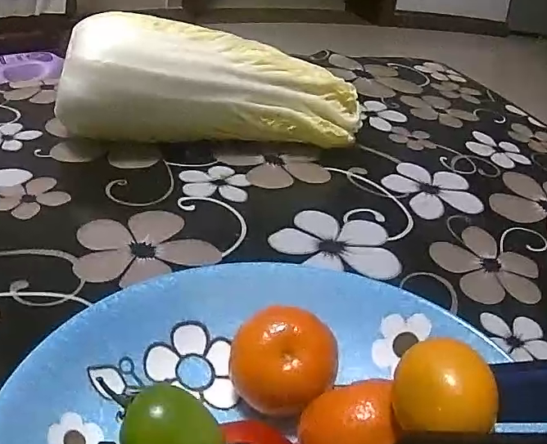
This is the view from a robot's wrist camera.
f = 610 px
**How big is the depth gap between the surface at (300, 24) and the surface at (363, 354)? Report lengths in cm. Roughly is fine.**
227

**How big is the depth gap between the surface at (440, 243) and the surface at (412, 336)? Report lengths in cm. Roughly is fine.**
11

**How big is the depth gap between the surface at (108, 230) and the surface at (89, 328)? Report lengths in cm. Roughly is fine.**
11

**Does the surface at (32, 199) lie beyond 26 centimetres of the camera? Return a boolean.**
true

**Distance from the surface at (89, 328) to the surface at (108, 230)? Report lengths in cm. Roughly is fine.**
11

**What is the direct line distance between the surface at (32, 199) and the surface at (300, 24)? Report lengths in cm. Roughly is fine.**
235

